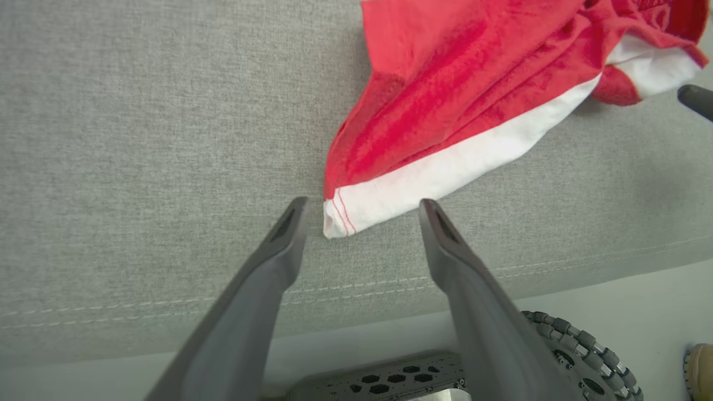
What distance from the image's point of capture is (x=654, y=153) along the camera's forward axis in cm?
21.9

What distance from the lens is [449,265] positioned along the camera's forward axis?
7.9 cm

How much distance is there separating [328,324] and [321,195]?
0.232 feet

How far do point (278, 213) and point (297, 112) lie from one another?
5.1cm

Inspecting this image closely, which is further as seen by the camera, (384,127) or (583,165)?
(583,165)

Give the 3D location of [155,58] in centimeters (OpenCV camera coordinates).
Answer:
(-9.2, -6.1, 12.1)

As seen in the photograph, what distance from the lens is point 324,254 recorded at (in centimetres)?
13.6

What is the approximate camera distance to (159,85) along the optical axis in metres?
0.12

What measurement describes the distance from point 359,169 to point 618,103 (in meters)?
0.19

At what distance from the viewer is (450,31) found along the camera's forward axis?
0.12 meters

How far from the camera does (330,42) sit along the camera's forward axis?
5.74 inches

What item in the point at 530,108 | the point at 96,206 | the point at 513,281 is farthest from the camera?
the point at 513,281

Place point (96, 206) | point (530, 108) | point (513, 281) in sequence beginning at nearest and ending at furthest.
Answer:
point (96, 206), point (530, 108), point (513, 281)

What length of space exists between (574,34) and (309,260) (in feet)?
0.62

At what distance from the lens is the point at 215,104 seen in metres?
0.13

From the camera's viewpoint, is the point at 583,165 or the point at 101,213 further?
the point at 583,165

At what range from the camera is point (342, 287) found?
0.14 meters

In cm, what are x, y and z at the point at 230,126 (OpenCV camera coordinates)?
(-5.9, -3.1, 12.7)

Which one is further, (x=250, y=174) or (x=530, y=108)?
(x=530, y=108)

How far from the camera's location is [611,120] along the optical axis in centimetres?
20.5

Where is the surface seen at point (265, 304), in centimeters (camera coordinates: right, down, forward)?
(-2.3, 2.9, 6.9)

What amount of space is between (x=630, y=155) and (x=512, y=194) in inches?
5.14

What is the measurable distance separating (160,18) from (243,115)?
0.06 meters
